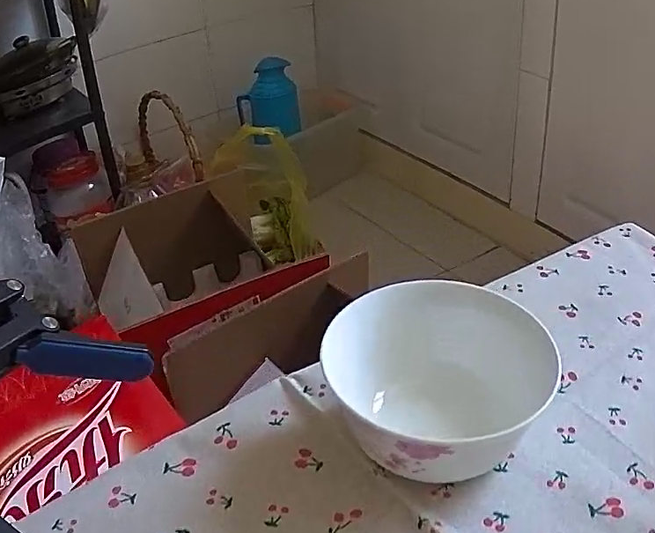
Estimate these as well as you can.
<question>What's nearer the camera in this picture, the spot at pixel (108,206) or the spot at pixel (140,114)? Use a full sentence.</question>
<answer>Of the spot at pixel (108,206) and the spot at pixel (140,114), nearest the camera position is the spot at pixel (108,206).</answer>
<question>Need to know the nearer one: the spot at pixel (452,107) or the spot at pixel (593,62). Use a full sentence.</question>
<answer>For the spot at pixel (452,107) versus the spot at pixel (593,62), closer to the camera is the spot at pixel (593,62).</answer>
<question>Measure how far the spot at pixel (506,139) and the spot at pixel (593,62) are from each other. (Unit: m) Use a full sentence.</question>
<answer>As the crow flies, the spot at pixel (506,139) to the spot at pixel (593,62) is 0.31 m.</answer>
